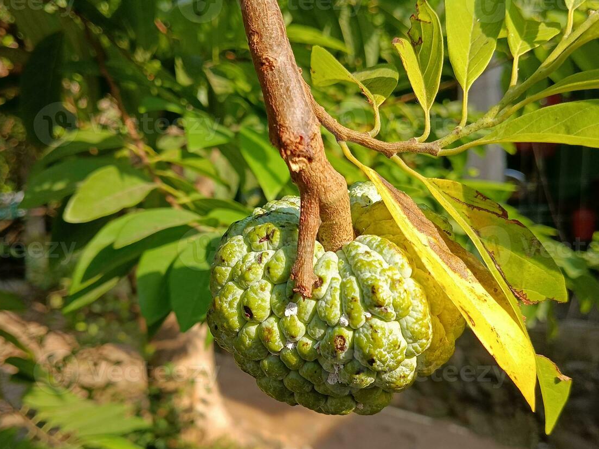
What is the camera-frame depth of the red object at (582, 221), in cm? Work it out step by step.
Opposite edges: (583, 205), (583, 241)
Actual size across the line of sight ≈ 9.1 cm
Size in pixels = 241 - 205 = 36 px
Focal length ≈ 500 px
Depth = focal length * actual size / size in pixels = 500 * 9.1 / 36 = 126.4 cm
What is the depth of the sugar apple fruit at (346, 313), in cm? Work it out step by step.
Opposite edges: (240, 219), (401, 391)
Actual size across the line of sight ≈ 7.6 cm
Size in pixels = sqrt((401 - 240)^2 + (391 - 219)^2) = 236 px
Depth = focal length * actual size / size in pixels = 500 * 7.6 / 236 = 16.1 cm
